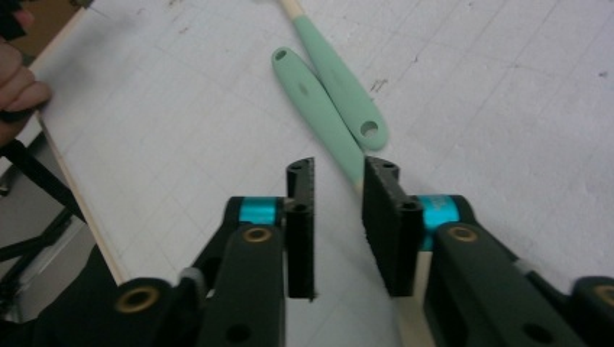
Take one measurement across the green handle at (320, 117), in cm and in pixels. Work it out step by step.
Real size ≈ 1.5 cm
Opposite edges: (310, 125), (335, 108)
Size in the image = √((335 - 310)² + (125 - 108)²) = 30 px
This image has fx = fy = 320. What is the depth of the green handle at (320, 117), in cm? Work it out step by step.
Depth = focal length · real size / size in the image = 320 · 1.5 / 30 = 16.0 cm
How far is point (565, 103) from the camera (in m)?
0.114
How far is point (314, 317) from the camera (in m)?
0.122
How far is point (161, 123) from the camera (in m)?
0.219
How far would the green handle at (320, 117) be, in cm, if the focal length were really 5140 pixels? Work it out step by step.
Depth = focal length · real size / size in the image = 5140 · 1.5 / 30 = 257.0 cm
